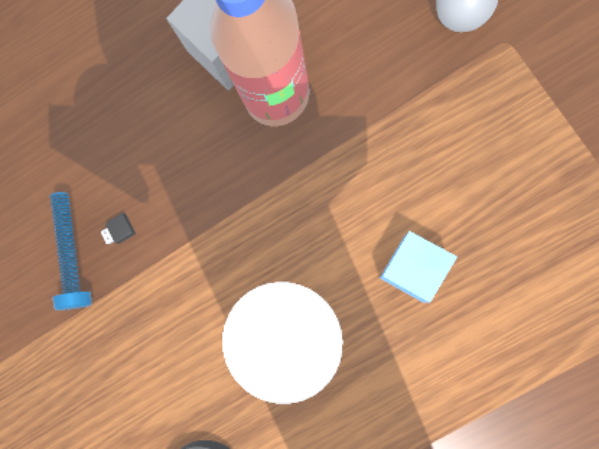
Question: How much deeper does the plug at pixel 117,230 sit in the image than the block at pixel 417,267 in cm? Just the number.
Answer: 5.6

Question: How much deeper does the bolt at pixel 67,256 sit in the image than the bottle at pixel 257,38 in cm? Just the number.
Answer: 9.9

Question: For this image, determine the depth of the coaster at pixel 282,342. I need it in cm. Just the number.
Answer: 39.2

